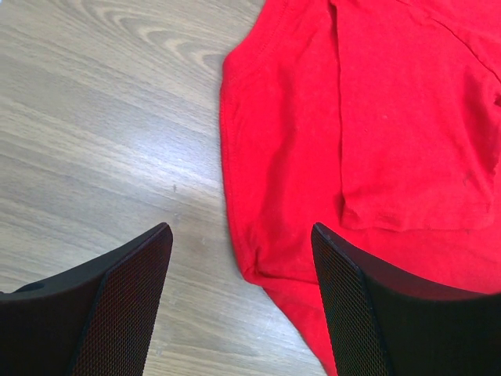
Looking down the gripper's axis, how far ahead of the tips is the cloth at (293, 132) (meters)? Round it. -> roughly 0.12 m
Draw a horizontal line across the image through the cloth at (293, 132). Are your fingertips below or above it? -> below
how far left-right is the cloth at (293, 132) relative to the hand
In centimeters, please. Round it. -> 4 cm right
